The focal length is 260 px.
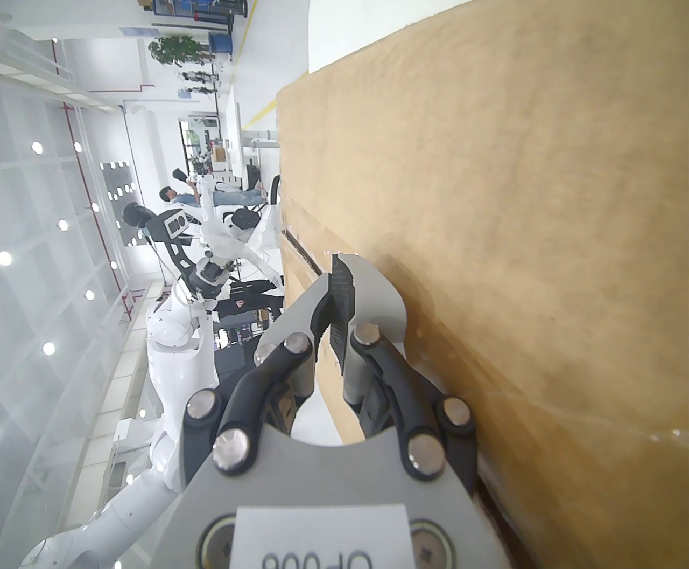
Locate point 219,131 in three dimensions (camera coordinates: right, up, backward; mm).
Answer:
(-2579, 3238, -5637)

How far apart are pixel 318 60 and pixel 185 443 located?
61.8 cm

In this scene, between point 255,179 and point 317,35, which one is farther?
point 255,179

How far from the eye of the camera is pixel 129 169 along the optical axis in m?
5.66

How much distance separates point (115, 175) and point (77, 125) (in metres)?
1.19

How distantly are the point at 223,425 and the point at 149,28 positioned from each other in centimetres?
629.7

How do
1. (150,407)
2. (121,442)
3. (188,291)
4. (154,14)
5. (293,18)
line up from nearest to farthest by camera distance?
(188,291)
(293,18)
(154,14)
(121,442)
(150,407)

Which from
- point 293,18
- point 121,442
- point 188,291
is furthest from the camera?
point 121,442

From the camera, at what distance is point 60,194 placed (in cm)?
476.2

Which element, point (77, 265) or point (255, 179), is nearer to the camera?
point (255, 179)

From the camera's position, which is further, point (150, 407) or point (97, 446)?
point (150, 407)

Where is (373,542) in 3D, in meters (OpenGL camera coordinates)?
(0.007, -0.046, -0.042)

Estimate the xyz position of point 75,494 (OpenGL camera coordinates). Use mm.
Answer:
(-4391, -3691, -3856)

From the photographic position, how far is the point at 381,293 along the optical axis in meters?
0.10

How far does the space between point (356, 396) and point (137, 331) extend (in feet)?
25.46

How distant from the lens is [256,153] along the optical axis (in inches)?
154.31

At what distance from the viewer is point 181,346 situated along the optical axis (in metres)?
0.46

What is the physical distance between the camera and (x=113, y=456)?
433.6cm

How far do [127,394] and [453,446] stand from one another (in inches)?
283.02

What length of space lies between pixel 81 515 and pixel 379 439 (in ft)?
21.80

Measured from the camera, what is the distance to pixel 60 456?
12.938 ft

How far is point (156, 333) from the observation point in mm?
443

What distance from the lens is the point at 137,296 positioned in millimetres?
6516
